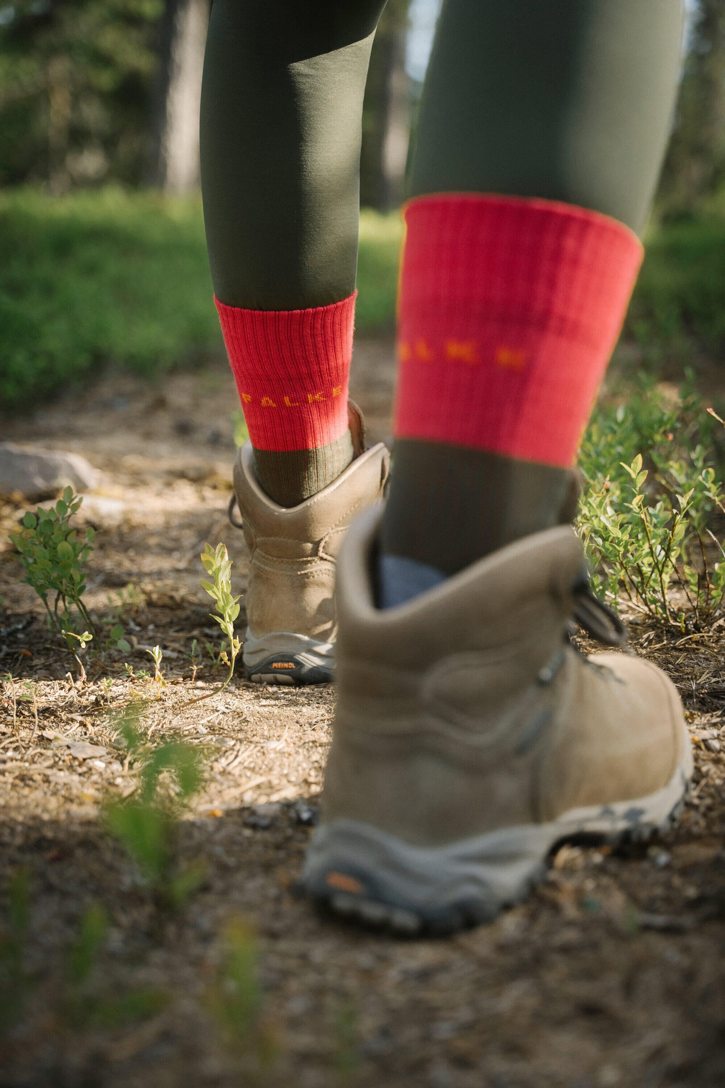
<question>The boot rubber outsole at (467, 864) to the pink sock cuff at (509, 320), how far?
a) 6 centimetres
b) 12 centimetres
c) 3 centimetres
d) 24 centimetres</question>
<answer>d</answer>
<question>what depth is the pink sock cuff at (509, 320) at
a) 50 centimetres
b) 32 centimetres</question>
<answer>a</answer>
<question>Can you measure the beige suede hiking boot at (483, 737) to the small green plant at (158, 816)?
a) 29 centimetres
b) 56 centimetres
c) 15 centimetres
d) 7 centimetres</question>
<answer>c</answer>
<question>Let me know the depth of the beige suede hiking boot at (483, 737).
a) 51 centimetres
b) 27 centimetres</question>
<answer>a</answer>
